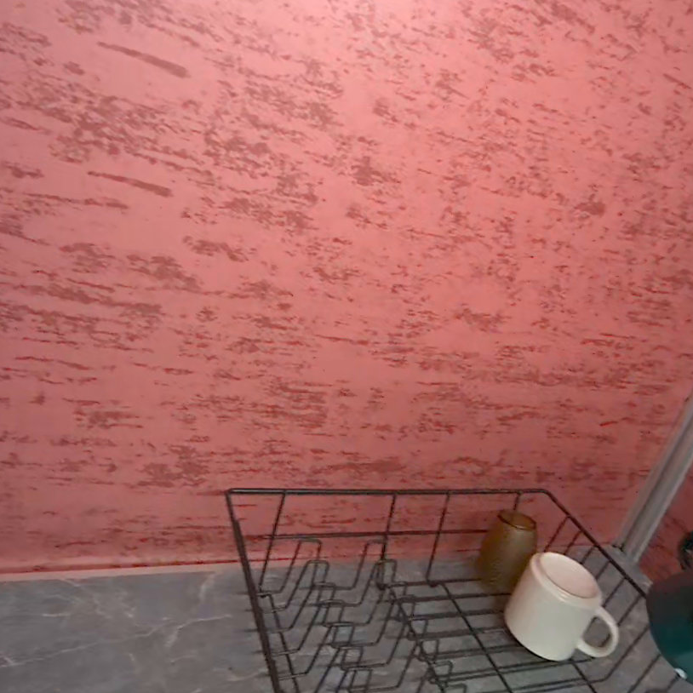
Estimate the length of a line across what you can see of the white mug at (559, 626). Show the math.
Actual size ~ 10.5 cm
Edges: (541, 658), (590, 574)
Size in pixels = sqrt((590 - 541)**2 + (658 - 574)**2) = 97 px
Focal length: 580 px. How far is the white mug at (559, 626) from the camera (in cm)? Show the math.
Depth = focal length * actual size / size in pixels = 580 * 10.5 / 97 = 62.8 cm
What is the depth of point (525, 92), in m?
0.558
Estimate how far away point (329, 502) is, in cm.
71.7
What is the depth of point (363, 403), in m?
0.664
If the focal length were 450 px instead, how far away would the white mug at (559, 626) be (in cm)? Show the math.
Depth = focal length * actual size / size in pixels = 450 * 10.5 / 97 = 48.7 cm
